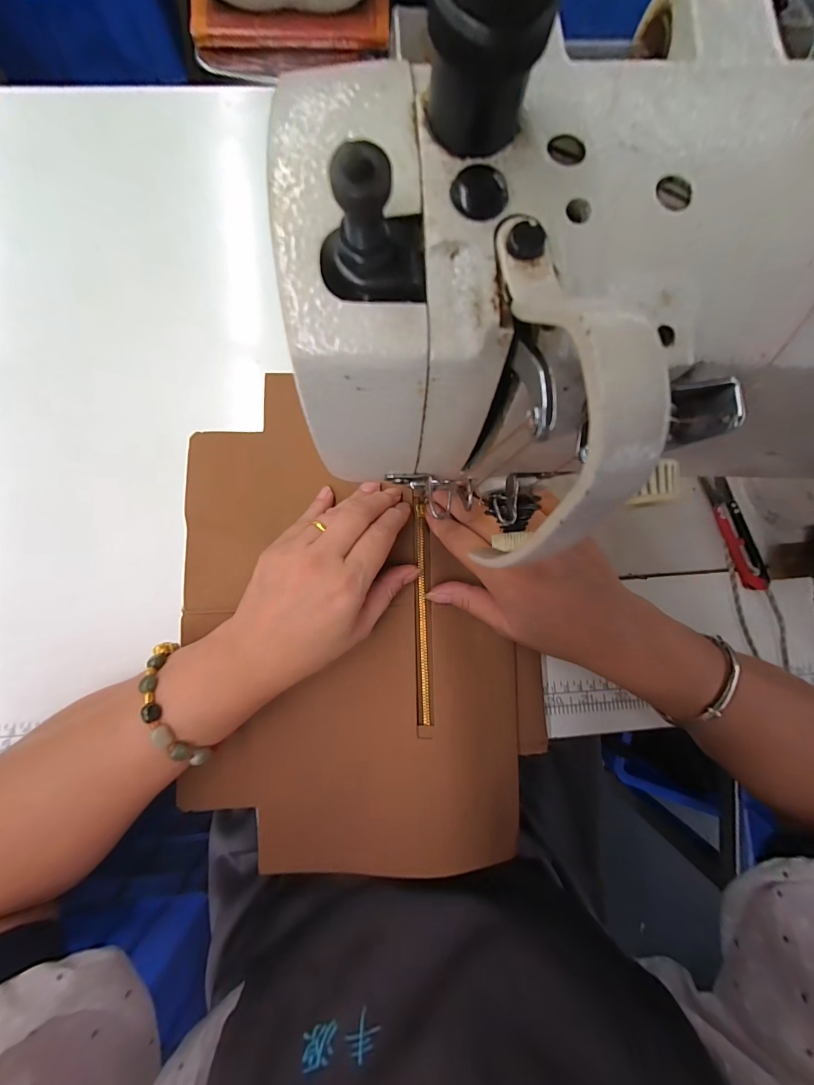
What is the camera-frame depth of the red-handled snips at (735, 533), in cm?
30.3
